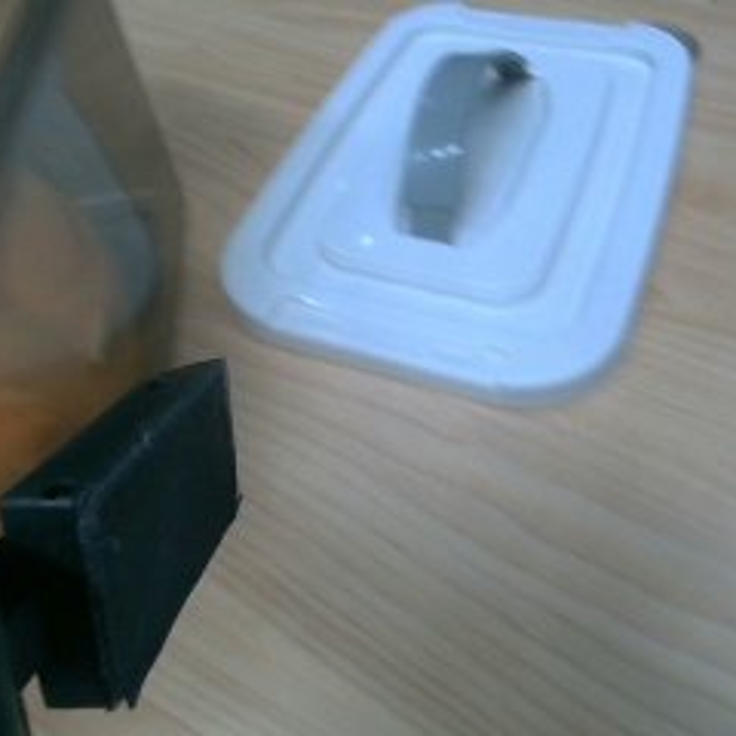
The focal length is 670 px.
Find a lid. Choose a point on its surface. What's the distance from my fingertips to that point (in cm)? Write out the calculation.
Where the fingertips would meet: at (487, 406), depth ≈ 11.2 cm
Lid: at (443, 246), depth ≈ 27.3 cm
Forward = object depth − fingertip depth = 27.3 − 11.2 = 16.1 cm
Right of the fingertips ≈ -0.5 cm
Down from the fingertips ≈ -5.6 cm
Straight-line distance = √(forward² + right² + down²) = √(16.1² + (-0.5)² + (-5.6)²) = 17.1 cm
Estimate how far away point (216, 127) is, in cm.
34.8
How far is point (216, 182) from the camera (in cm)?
32.2
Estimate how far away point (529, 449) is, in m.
0.230
